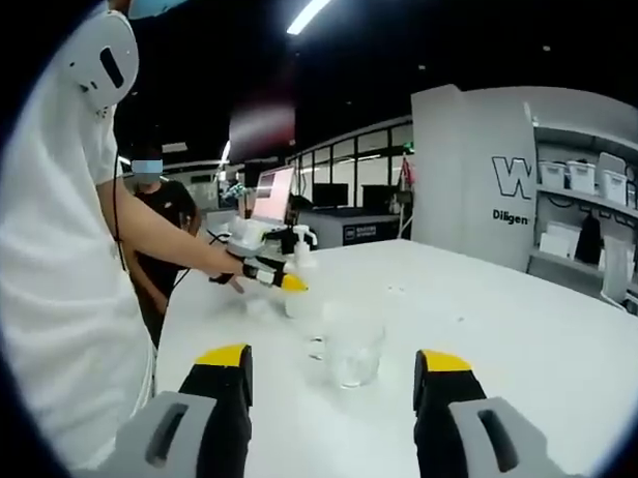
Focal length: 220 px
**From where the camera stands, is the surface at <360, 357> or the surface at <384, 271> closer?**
surface at <360, 357>

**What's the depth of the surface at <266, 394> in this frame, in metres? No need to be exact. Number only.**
0.24

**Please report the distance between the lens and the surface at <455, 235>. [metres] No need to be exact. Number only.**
2.74

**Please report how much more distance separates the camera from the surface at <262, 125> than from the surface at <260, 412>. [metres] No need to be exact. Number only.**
0.56

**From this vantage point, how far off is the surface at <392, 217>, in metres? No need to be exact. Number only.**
3.05

